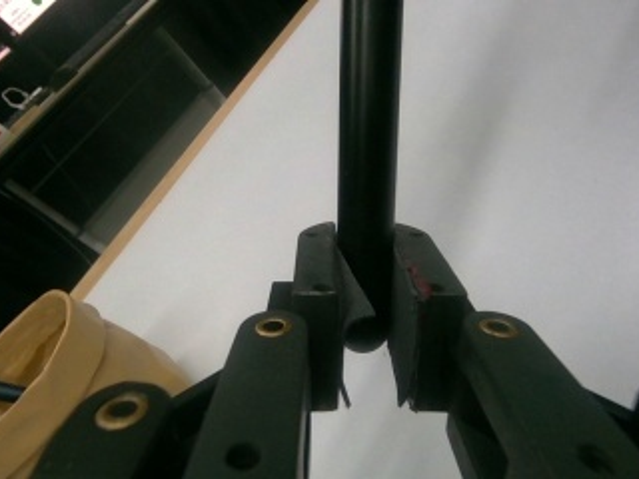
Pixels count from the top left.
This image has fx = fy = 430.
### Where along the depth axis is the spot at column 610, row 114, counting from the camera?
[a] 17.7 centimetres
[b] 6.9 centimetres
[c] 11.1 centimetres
a

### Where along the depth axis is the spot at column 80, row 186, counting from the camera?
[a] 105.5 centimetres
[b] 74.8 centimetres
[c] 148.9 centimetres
c

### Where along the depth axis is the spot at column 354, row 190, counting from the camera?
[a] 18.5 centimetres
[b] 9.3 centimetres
b

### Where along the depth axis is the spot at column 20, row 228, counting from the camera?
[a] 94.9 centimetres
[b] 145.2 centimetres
b

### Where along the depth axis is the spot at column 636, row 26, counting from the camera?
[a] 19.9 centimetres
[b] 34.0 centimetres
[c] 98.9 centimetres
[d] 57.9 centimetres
a

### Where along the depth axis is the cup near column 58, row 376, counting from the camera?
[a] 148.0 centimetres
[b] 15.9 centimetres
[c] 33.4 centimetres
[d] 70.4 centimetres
b

